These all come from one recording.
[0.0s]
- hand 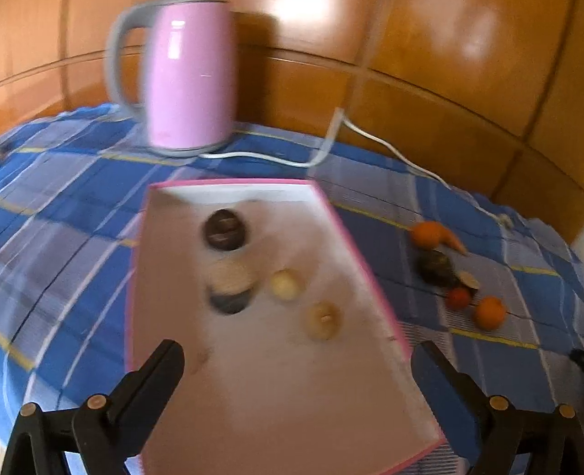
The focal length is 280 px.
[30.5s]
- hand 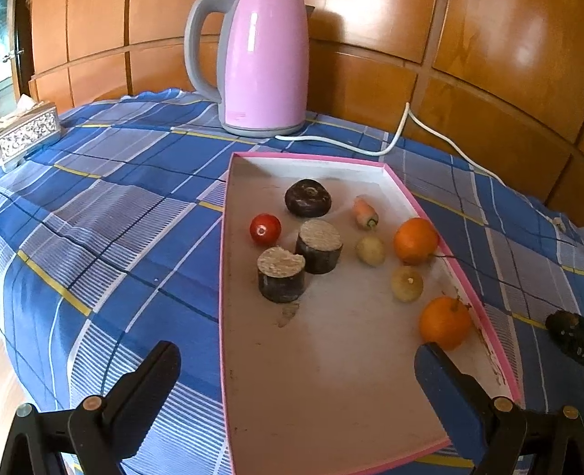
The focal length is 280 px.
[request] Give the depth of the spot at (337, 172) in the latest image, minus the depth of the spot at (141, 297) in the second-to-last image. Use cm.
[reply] 13.4
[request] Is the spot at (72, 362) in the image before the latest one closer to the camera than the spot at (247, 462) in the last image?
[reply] Nope
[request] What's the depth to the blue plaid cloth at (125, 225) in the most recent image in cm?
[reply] 23.9
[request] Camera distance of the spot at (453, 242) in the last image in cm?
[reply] 28.0
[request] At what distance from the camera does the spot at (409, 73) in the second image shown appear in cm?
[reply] 43.0
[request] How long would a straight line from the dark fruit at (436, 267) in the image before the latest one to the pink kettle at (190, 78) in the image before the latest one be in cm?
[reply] 38.1
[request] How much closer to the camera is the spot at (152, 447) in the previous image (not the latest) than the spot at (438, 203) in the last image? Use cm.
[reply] 21.9
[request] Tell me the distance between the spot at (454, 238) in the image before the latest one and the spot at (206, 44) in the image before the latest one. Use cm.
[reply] 42.4
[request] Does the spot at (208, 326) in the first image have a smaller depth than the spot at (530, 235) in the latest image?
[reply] Yep
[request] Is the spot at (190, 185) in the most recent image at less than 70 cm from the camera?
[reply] Yep
